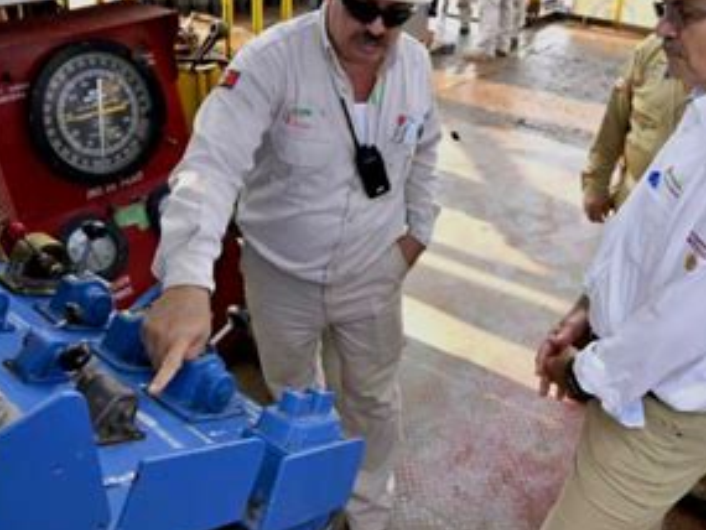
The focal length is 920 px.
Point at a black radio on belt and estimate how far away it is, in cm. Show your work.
Position in the image: (367, 162)
Edges: (340, 97), (382, 194)
Span in pixels = sqrt((382 - 340)**2 + (194 - 97)**2) = 106 px
Actual span ~ 21.3 cm
Depth = focal length * actual span / span in pixels = 920 * 21.3 / 106 = 184.9 cm
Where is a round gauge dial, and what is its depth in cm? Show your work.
Position in the image: (95, 112)
Edges: (87, 43), (102, 179)
Span in pixels = sqrt((102 - 87)**2 + (179 - 43)**2) = 137 px
Actual span ~ 31.8 cm
Depth = focal length * actual span / span in pixels = 920 * 31.8 / 137 = 213.5 cm
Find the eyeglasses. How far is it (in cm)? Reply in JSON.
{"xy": [689, 13], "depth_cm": 152.1}
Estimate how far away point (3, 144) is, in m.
2.007
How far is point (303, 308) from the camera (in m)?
1.943
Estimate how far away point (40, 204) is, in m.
2.104
